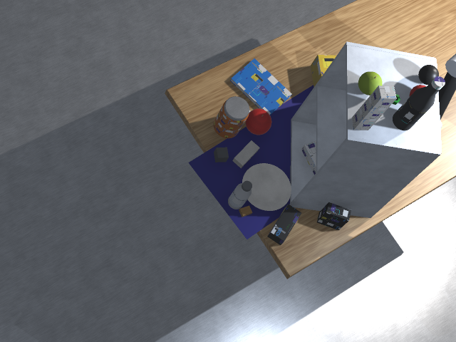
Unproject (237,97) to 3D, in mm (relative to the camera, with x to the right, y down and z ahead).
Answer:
(30, -226, 3028)

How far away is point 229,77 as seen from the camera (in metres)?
3.215

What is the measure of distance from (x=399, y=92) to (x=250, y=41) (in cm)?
155.4

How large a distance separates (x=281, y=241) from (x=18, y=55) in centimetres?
151.0

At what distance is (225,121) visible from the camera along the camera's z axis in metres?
3.029

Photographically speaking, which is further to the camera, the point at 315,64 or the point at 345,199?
the point at 315,64

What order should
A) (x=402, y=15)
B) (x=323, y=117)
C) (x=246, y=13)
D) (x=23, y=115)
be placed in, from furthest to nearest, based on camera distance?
(x=246, y=13) > (x=23, y=115) > (x=402, y=15) > (x=323, y=117)

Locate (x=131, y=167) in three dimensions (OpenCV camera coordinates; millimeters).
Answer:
(-378, -15, 3836)

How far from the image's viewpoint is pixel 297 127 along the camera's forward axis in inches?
125.75

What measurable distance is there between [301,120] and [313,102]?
0.415 feet

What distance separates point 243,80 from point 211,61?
941 mm

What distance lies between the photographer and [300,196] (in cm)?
300.4

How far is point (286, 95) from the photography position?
126.97 inches

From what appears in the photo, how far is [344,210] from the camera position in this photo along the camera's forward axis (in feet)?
9.925

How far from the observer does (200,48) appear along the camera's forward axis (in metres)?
4.134

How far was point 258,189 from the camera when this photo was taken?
10.084 ft

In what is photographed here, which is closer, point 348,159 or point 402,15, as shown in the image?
point 348,159
